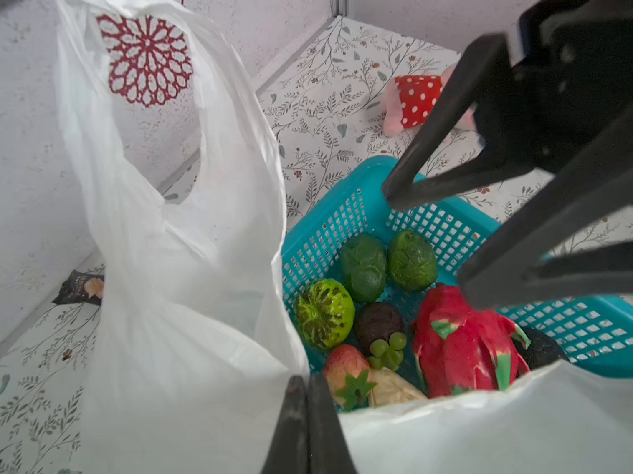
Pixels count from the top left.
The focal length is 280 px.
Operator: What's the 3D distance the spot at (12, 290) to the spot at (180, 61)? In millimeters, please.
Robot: 417
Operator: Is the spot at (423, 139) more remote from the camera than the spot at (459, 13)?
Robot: nope
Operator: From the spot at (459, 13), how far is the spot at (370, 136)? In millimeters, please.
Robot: 354
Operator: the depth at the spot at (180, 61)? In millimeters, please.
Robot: 455
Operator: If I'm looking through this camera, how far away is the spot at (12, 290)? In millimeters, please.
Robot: 417
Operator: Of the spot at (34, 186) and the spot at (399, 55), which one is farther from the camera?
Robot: spot at (399, 55)
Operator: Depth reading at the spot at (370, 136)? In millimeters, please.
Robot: 478
